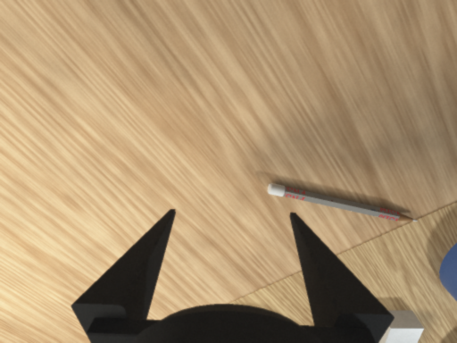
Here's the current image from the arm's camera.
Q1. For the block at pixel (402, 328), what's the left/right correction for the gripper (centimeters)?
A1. 17.9 centimeters right

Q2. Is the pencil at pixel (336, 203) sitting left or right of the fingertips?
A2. Right

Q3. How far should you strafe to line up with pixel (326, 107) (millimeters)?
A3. 68 millimeters right

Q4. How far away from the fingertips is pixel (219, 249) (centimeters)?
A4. About 9.7 centimeters

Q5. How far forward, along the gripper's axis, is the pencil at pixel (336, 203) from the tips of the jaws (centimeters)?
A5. About 3.7 centimeters

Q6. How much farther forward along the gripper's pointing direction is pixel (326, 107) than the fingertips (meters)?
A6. About 0.051 meters

